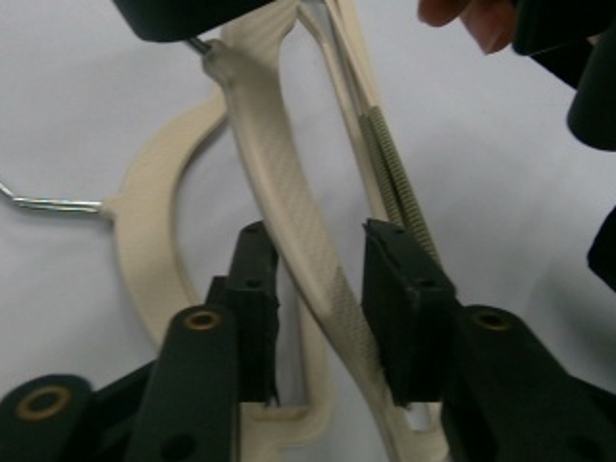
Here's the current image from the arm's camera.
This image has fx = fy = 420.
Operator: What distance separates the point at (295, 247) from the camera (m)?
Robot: 0.082 metres
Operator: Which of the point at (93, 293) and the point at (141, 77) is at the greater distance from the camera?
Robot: the point at (141, 77)
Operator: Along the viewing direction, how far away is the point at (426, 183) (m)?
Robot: 0.219 metres
